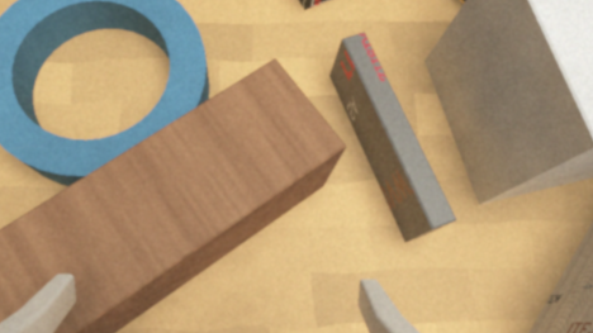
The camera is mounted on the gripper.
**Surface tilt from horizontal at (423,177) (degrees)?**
0

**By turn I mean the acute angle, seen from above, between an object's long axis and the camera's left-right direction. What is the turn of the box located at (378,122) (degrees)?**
68

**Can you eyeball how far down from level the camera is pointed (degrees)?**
71

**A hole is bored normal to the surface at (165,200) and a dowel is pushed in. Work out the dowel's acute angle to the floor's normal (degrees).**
0

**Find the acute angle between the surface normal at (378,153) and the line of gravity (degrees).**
90

